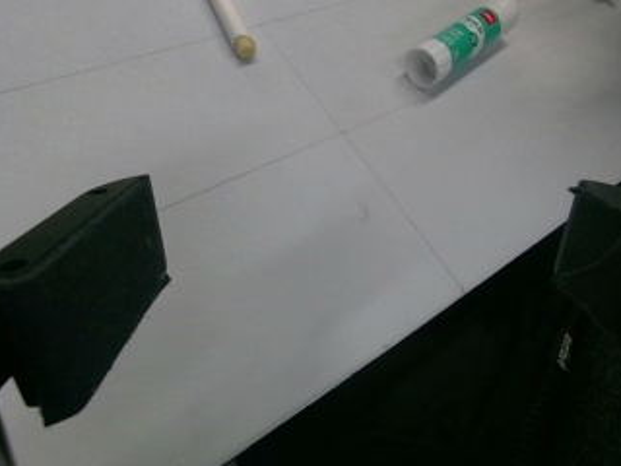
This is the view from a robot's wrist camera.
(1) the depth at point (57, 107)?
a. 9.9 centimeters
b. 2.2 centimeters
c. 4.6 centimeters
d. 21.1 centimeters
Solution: d.
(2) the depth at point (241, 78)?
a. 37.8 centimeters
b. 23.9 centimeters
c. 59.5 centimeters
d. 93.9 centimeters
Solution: b.
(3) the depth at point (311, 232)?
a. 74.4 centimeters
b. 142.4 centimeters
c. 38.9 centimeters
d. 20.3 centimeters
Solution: d.
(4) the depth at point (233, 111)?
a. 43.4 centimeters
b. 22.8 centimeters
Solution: b.
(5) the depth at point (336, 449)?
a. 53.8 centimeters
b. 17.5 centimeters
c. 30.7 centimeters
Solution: b.
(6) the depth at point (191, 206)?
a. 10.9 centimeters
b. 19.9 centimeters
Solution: b.
